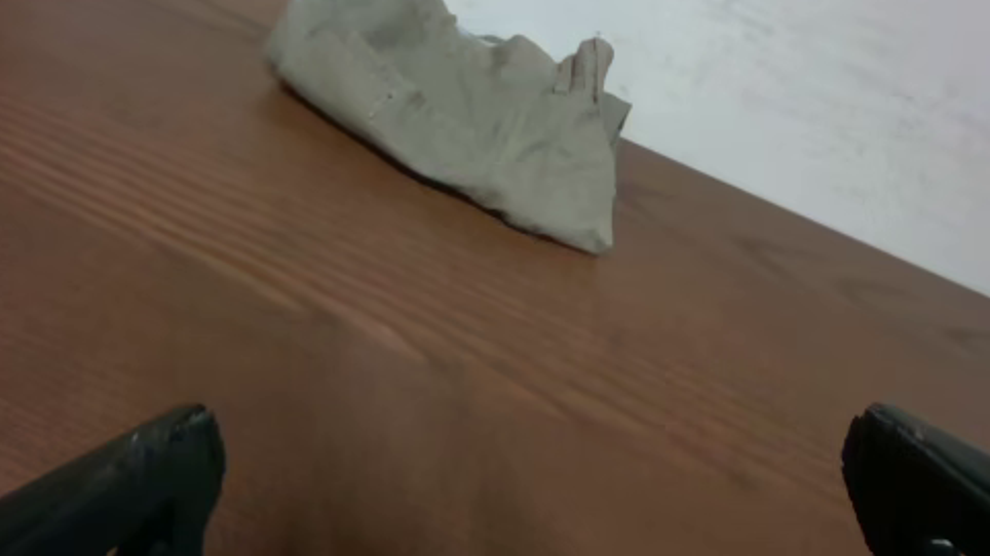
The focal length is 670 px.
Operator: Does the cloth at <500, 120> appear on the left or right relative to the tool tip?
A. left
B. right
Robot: A. left
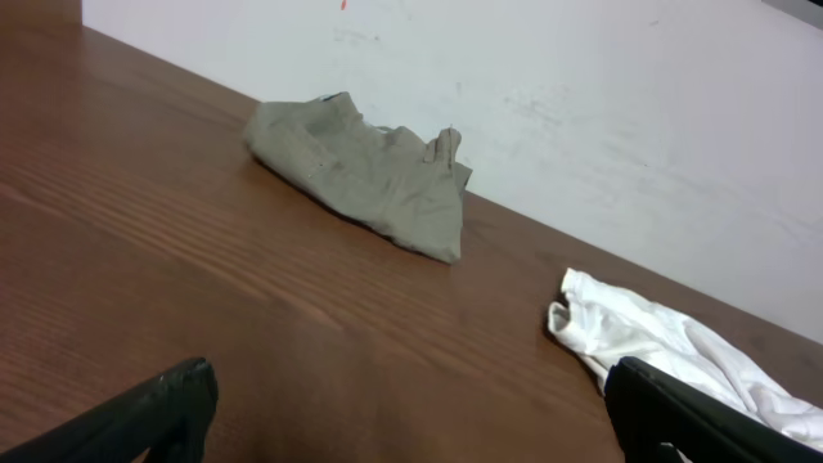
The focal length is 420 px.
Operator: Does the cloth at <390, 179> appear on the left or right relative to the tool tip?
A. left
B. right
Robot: A. left
